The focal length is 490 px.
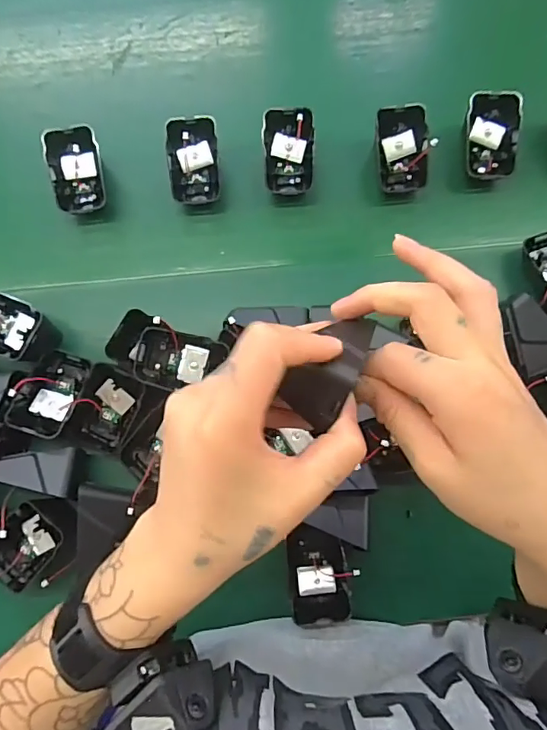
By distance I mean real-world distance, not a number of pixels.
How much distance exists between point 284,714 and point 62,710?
11.6cm

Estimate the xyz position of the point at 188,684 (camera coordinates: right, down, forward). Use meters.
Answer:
(-0.042, 0.157, 0.239)

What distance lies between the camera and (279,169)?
1.426 ft

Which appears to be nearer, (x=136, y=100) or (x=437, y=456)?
(x=437, y=456)

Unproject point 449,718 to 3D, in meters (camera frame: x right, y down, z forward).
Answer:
(0.083, 0.165, 0.227)

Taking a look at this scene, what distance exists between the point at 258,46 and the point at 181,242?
8.25 inches

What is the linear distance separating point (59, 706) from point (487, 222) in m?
0.461

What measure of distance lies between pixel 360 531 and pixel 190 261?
0.870 ft

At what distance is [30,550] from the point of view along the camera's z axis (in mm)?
375

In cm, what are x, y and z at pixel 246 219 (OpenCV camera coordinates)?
(-2.5, -13.3, 44.2)

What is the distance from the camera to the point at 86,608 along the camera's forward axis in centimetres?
24.6

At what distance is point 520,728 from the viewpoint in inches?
8.64

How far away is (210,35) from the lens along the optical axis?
0.473 meters

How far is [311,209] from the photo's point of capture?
0.445 meters

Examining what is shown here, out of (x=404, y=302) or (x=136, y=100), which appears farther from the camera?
(x=136, y=100)

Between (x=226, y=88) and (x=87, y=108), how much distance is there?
133mm

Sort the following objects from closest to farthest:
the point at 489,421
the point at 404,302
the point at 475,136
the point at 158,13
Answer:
the point at 489,421 → the point at 404,302 → the point at 475,136 → the point at 158,13

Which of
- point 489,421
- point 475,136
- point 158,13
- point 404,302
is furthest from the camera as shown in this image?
point 158,13

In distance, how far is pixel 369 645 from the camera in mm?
340

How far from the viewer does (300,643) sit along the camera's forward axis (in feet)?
1.116

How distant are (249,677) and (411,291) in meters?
0.223

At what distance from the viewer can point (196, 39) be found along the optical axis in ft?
1.552
